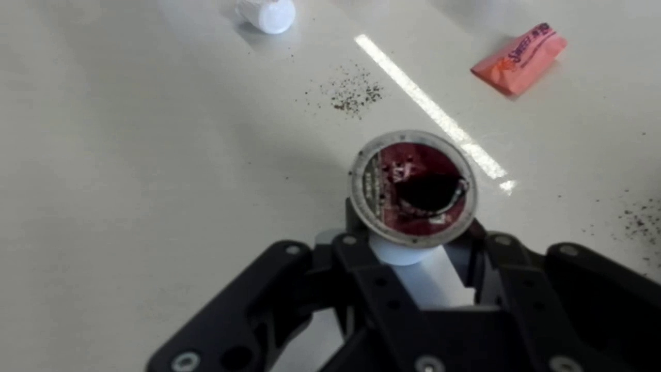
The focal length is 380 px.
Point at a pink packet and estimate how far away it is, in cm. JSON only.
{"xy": [519, 60], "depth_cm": 22.3}
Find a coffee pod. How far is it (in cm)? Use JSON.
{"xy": [413, 186], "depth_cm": 14.8}
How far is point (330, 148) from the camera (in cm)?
21.4
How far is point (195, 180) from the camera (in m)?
0.21
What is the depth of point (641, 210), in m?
0.18
